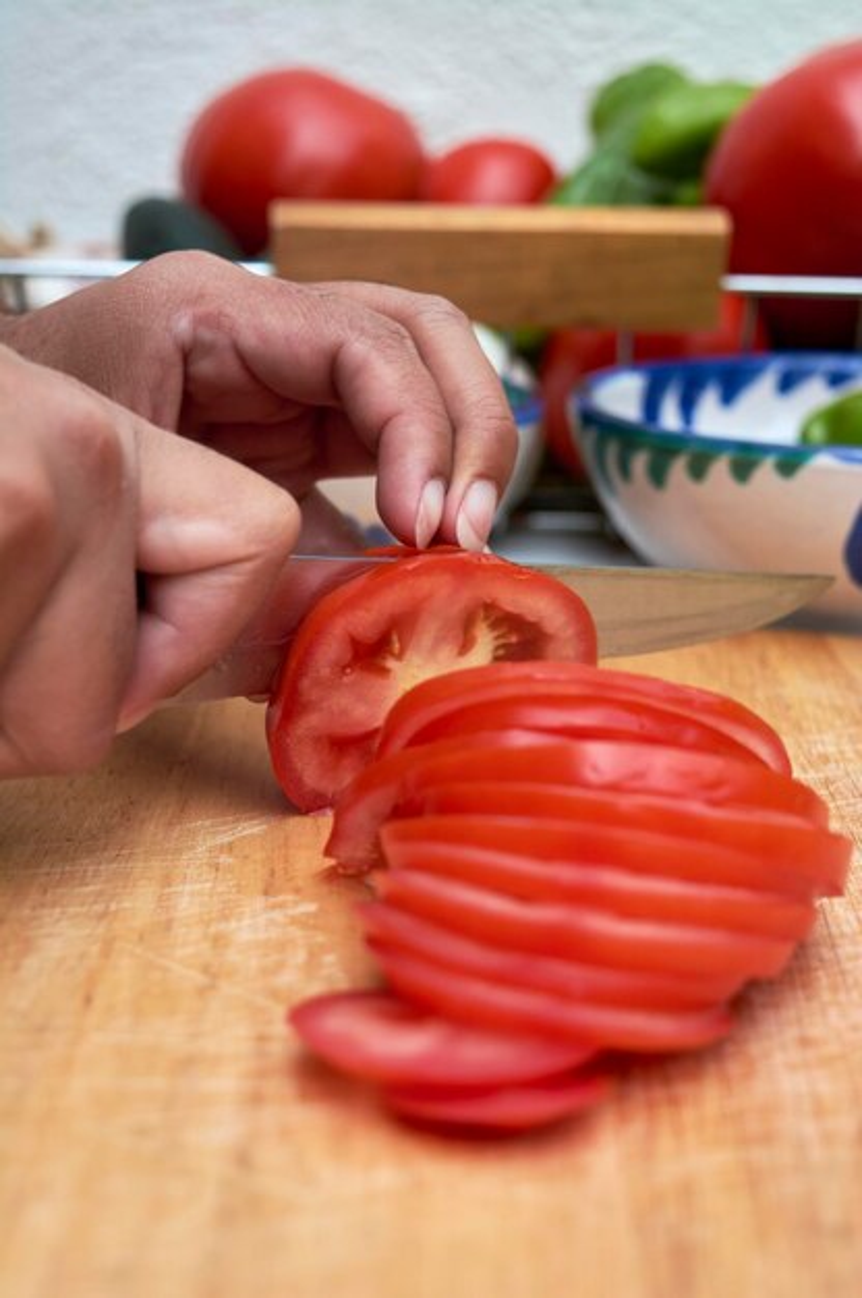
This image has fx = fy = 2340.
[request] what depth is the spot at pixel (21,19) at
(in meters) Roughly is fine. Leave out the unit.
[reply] 0.86
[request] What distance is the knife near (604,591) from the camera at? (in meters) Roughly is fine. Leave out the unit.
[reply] 0.49
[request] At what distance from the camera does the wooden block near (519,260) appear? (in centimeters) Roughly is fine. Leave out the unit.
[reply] 65
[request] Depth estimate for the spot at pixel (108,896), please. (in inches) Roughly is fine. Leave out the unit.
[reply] 17
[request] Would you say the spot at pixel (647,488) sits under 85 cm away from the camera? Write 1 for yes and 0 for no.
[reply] 1
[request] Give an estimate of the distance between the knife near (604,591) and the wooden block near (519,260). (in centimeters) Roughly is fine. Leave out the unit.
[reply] 19
